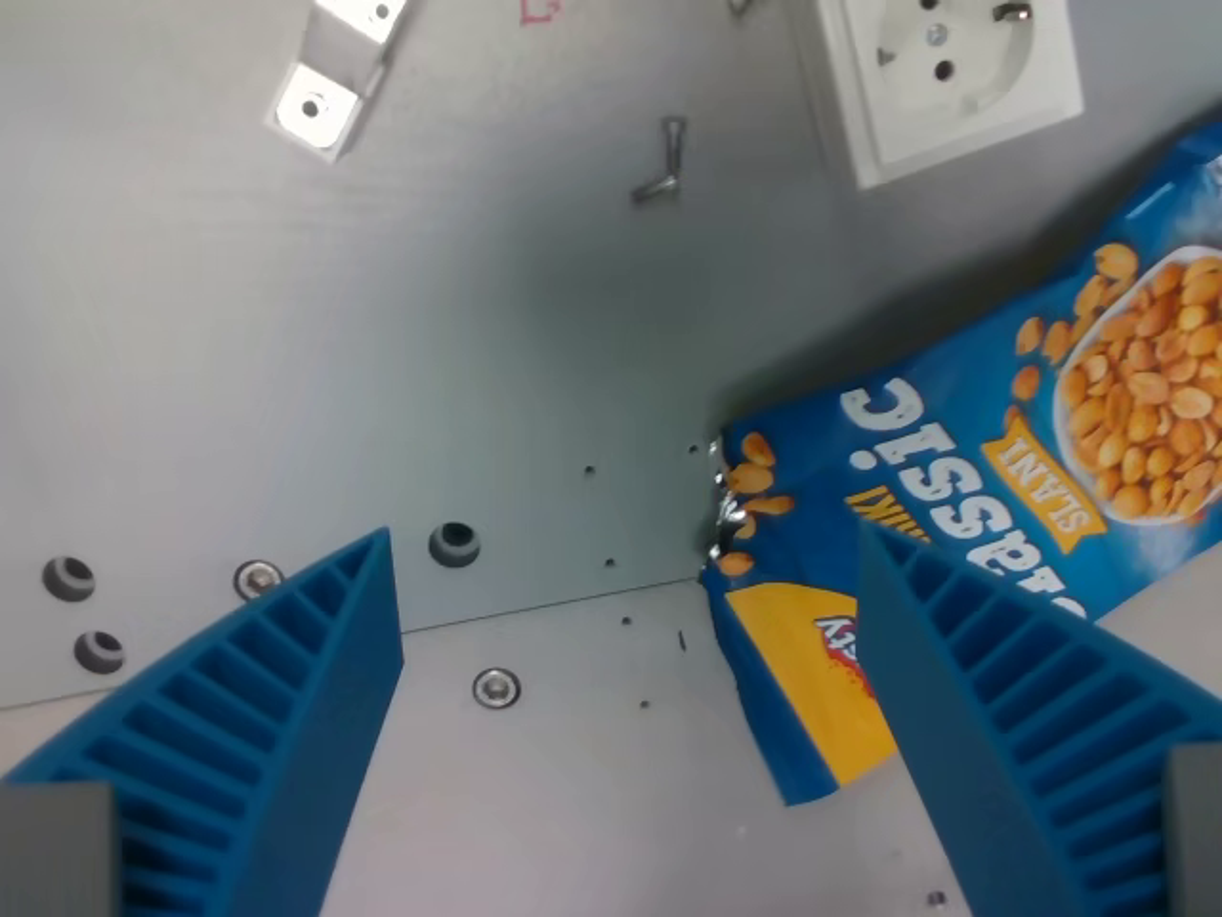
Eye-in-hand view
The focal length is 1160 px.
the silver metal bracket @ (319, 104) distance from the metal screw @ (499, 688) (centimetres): 21
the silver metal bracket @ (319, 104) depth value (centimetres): 33
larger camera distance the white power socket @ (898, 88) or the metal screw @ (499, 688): metal screw
